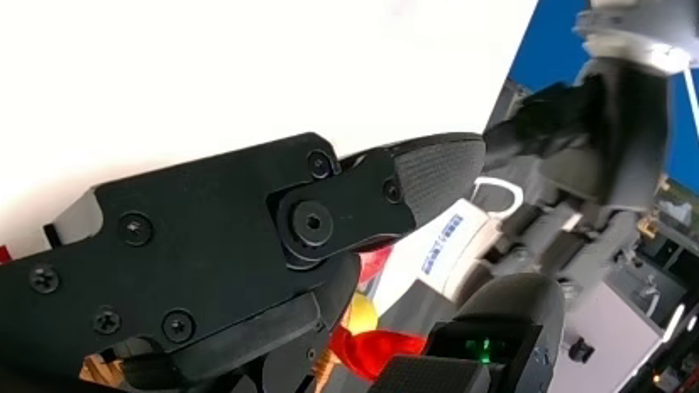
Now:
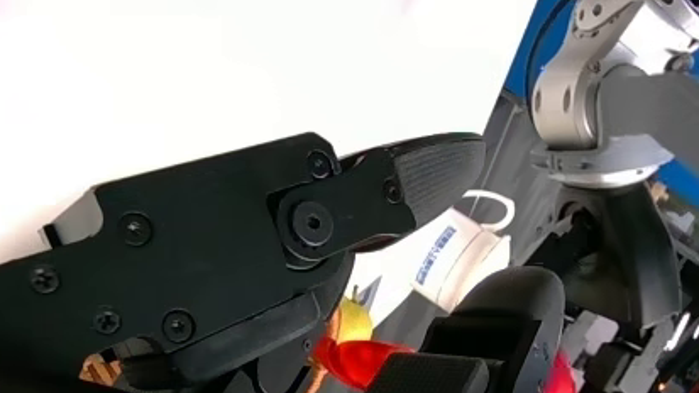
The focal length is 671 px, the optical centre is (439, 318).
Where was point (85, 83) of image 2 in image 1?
[82, 55]
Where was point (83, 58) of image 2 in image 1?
[80, 27]
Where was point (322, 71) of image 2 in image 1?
[329, 50]
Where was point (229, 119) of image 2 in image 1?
[233, 98]
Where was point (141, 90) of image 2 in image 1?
[142, 64]
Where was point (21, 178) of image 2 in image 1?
[13, 157]
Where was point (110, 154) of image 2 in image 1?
[109, 134]
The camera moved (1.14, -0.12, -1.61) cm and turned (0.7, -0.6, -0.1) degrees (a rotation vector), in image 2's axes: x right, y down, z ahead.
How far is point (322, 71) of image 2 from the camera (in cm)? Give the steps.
In image 1: (329, 50)
Lens distortion: small
Without the rotation = (329, 50) rotated by (-0.7, 0.6, 0.1) degrees = (337, 60)
Disparity in x = 337 - 322 = 15 px
Pixels from centre = 337 - 439 = -102 px
Depth = (focal length × move right - pixels from centre × move ahead) / disparity = (671 × 1.14 - (-102) × (-1.61)) / 15 = (764.94 - 164.22) / 15 = 600.72 / 15 = 40.0 cm
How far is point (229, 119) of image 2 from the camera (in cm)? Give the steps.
In image 1: (233, 98)
Lens distortion: small
Without the rotation = (233, 98) rotated by (-0.7, 0.6, 0.1) degrees = (242, 107)
Disparity in x = 242 - 229 = 13 px
Pixels from centre = 242 - 439 = -197 px
Depth = (focal length × move right - pixels from centre × move ahead) / disparity = (671 × 1.14 - (-197) × (-1.61)) / 13 = (764.94 - 317.17) / 13 = 447.77 / 13 = 34.4 cm
